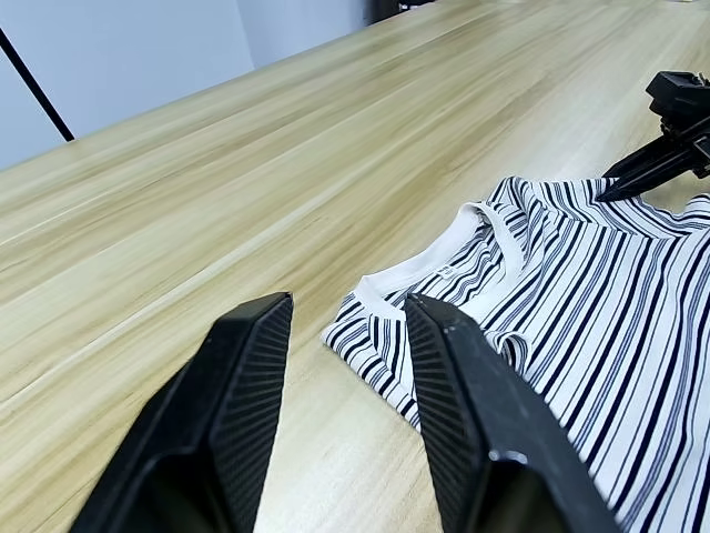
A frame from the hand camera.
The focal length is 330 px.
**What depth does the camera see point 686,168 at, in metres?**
0.299

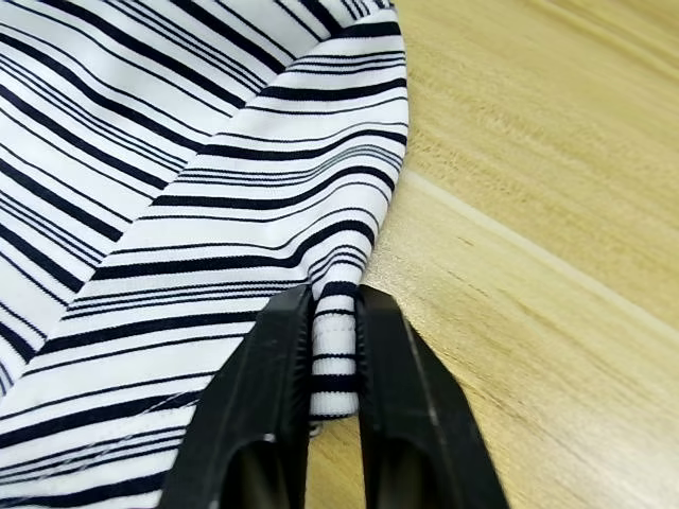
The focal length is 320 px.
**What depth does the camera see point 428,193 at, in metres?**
0.115

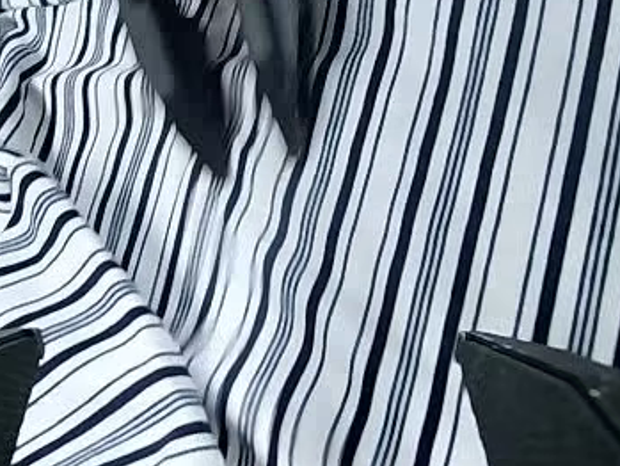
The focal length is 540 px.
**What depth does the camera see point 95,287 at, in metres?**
0.174

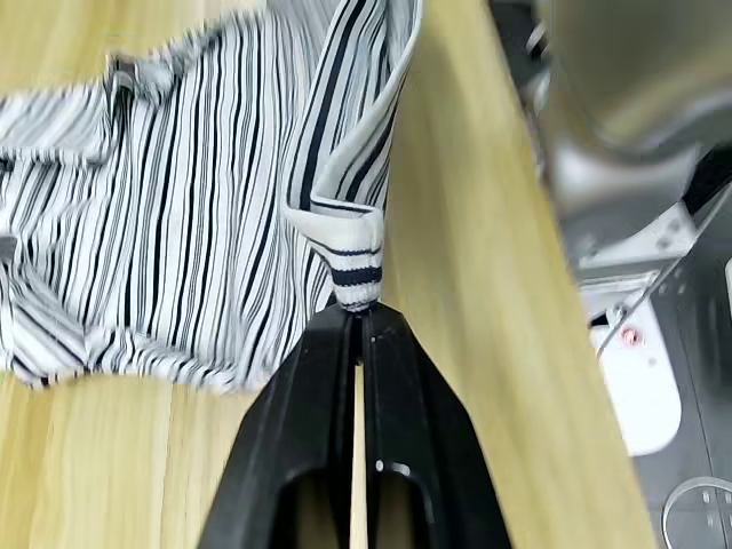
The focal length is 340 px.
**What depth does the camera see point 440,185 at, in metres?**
0.219

